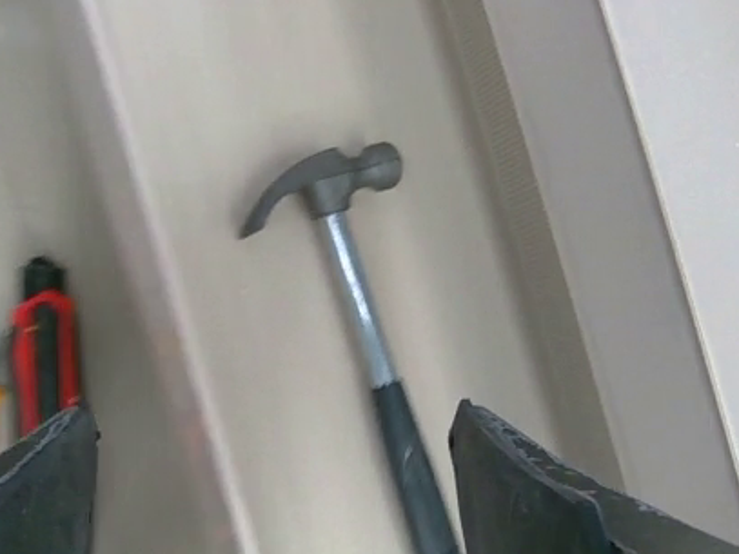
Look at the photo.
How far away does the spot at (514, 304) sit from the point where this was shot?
Depth: 32.4 cm.

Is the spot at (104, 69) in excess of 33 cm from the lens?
no

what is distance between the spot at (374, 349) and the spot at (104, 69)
The distance is about 13.0 cm.

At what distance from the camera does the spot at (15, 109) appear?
Maybe 36.3 cm.

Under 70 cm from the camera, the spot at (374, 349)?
yes

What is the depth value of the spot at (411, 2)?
Maybe 32.4 cm.

